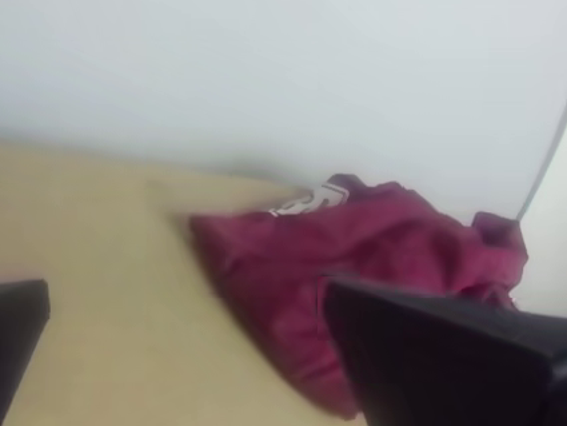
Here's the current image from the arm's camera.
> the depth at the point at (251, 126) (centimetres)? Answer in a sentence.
The point at (251, 126) lies at roughly 59.3 centimetres from the camera.
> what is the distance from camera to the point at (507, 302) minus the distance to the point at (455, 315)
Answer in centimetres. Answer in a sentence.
From the camera, the point at (507, 302) is more distant than the point at (455, 315) by 30.5 centimetres.
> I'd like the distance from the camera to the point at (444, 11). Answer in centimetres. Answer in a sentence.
The point at (444, 11) lies at roughly 53.7 centimetres from the camera.
